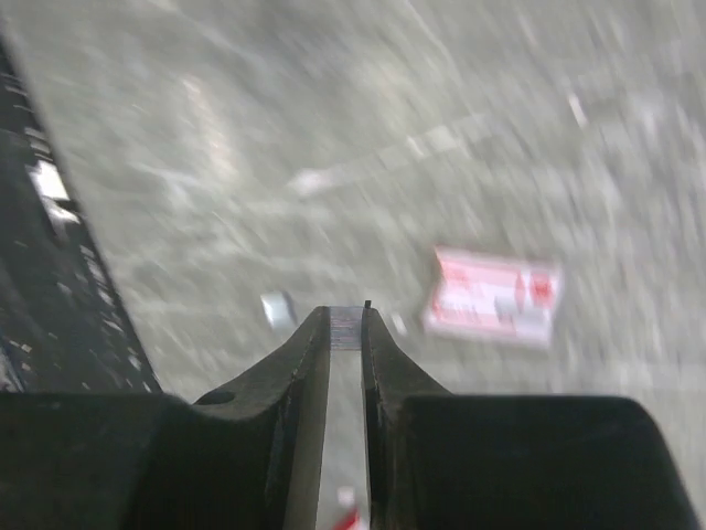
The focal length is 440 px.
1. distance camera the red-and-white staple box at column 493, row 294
roughly 220 mm
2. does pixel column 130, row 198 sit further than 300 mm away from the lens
no
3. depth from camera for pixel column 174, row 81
roughly 210 mm
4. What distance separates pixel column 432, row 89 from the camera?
roughly 215 mm
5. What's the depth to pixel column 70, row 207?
roughly 217 mm
